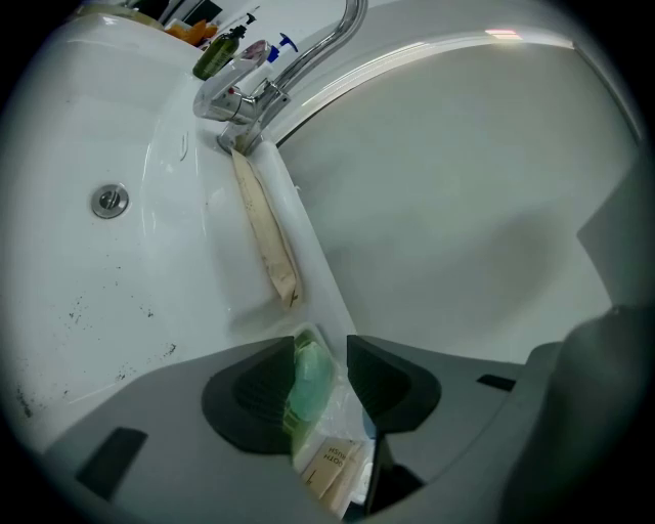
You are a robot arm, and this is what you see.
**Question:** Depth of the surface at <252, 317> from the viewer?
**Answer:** ~4.8 inches

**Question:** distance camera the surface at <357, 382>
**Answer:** ~3.3 inches

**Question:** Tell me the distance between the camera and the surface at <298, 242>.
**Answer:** ~6.9 inches

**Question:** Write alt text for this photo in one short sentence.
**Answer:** A gripper reaches over a white bathroom sink with dark specks in the basin and a long beige packet on its edge.

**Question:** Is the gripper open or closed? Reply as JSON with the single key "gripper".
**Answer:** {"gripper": "open"}

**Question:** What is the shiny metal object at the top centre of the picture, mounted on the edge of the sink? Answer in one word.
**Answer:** Faucet

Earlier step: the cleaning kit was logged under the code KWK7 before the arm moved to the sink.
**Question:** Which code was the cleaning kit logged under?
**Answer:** KWK7

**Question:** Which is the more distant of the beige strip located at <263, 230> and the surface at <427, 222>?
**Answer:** the surface at <427, 222>

